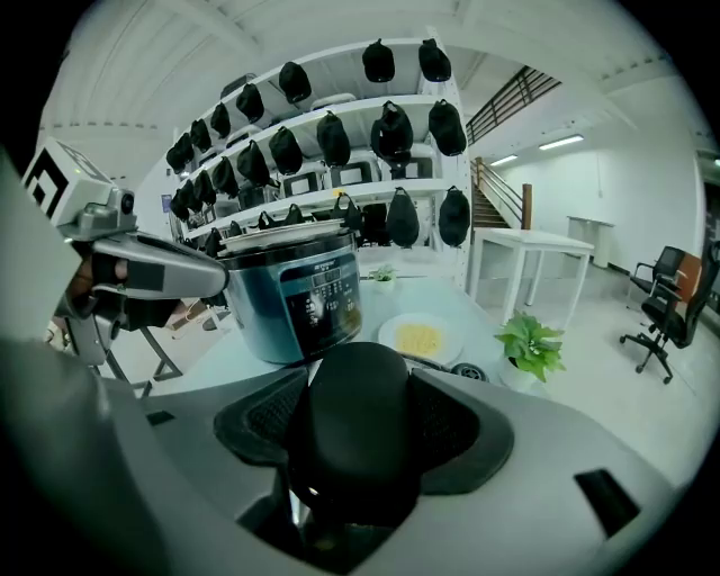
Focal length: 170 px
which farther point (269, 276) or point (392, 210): point (392, 210)
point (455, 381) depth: 3.0 in
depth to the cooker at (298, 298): 7.7 in
